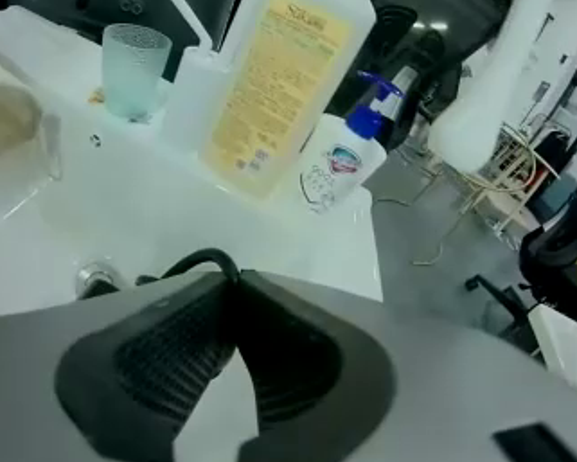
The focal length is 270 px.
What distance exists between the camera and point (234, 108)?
0.23m

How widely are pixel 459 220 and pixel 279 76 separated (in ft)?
7.11

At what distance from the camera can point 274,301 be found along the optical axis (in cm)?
9.5

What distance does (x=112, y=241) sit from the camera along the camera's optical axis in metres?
0.32

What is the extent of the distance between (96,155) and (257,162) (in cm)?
20.8

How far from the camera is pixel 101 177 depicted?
28.9 centimetres

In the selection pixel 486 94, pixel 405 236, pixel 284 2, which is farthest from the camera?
pixel 405 236

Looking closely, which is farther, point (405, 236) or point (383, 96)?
point (405, 236)

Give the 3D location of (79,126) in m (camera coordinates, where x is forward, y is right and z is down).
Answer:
(0.252, -0.253, -0.112)

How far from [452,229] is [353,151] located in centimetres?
188.1

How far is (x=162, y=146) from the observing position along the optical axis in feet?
0.90

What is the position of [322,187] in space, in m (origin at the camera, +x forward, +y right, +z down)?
(0.280, 0.036, -0.043)

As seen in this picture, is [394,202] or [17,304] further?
[394,202]

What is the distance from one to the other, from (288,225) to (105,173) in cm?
23.4

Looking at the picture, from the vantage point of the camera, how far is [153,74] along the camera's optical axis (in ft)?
0.76

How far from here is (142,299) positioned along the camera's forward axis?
0.270 feet

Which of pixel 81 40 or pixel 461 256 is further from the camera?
pixel 461 256

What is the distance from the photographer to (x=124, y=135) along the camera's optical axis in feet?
0.86

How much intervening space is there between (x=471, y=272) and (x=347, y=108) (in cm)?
146.9

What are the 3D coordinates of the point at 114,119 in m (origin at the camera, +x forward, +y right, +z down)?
(0.259, -0.206, -0.121)

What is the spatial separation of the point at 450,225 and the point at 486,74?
2014 millimetres

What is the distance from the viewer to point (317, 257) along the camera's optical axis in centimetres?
29.8

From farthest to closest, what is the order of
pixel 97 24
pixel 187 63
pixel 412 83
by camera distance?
pixel 412 83 > pixel 97 24 > pixel 187 63
